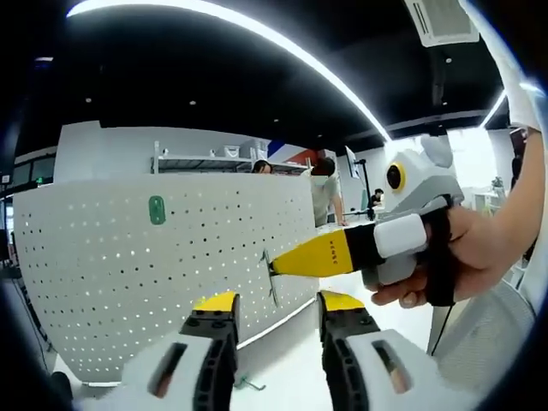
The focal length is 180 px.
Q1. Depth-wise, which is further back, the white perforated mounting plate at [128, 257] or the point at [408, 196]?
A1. My answer is the white perforated mounting plate at [128, 257].

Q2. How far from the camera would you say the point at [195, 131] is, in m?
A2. That's 2.689m.

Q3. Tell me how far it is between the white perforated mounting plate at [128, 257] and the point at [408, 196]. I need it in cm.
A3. approx 34.6cm

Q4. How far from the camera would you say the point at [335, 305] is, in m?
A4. Depth: 0.077m.

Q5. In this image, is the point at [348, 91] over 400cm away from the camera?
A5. no

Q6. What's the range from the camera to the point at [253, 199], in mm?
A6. It's 366mm away.

